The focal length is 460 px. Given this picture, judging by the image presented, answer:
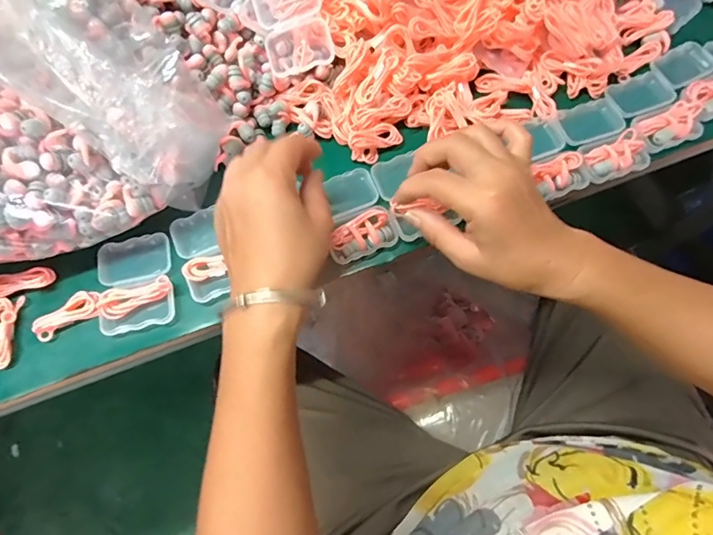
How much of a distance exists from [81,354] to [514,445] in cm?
36.9

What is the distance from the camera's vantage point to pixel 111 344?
1.169 feet

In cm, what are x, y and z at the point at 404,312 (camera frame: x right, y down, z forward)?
(9.7, 8.9, 92.3)

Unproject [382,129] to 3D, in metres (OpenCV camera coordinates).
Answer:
(0.023, -0.120, 0.401)

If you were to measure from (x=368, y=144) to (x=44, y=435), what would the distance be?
1.060 meters

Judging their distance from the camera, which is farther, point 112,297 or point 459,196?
point 112,297

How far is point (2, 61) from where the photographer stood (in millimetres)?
343

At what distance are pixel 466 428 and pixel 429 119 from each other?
1.132ft

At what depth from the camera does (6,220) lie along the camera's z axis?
0.311 m

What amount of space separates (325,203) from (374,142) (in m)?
0.112

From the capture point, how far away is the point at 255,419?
0.258 metres

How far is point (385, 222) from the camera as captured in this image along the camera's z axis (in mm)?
370

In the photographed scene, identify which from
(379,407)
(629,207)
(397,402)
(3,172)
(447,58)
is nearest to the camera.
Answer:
(3,172)

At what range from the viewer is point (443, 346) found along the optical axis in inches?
35.66

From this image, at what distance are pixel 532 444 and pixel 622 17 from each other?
0.408 m

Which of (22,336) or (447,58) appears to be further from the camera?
(447,58)

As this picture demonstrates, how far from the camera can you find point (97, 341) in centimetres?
35.6

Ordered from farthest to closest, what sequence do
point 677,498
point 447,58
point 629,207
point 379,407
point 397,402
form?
point 629,207 > point 397,402 > point 379,407 > point 447,58 > point 677,498

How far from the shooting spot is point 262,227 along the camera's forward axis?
0.911 feet

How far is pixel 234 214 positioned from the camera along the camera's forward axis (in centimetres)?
28.4

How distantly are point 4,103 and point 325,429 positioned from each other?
37.7cm

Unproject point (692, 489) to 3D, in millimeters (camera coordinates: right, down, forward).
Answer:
(214, 141, 291)

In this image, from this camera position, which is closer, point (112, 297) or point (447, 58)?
point (112, 297)
